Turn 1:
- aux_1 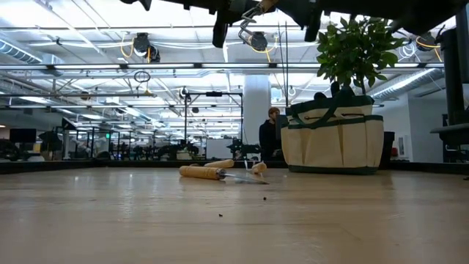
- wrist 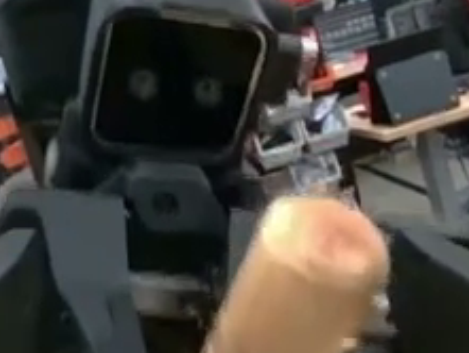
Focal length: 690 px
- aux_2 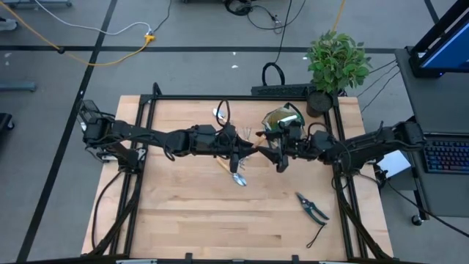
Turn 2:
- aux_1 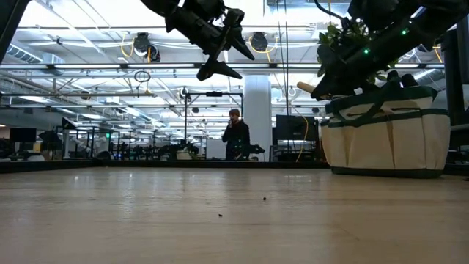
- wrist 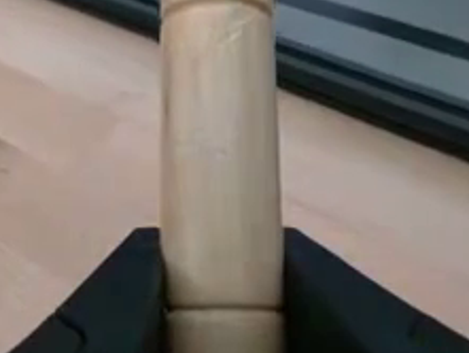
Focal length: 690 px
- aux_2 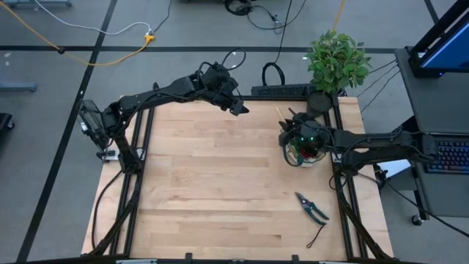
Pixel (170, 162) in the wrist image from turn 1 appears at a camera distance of 209 mm.
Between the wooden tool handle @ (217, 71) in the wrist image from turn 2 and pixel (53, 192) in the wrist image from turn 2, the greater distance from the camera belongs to pixel (53, 192) in the wrist image from turn 2.
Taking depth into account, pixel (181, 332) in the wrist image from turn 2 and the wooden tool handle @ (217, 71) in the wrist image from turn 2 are 35 mm apart.
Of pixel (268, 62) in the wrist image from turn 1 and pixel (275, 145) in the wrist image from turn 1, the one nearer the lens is pixel (268, 62) in the wrist image from turn 1.
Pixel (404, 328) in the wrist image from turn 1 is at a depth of 106 mm.
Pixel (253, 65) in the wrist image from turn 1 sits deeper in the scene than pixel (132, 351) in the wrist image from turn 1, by 59 mm.
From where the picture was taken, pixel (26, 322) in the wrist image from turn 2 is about 293 mm away.
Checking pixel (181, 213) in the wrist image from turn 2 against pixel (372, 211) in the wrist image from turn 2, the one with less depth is pixel (181, 213) in the wrist image from turn 2.
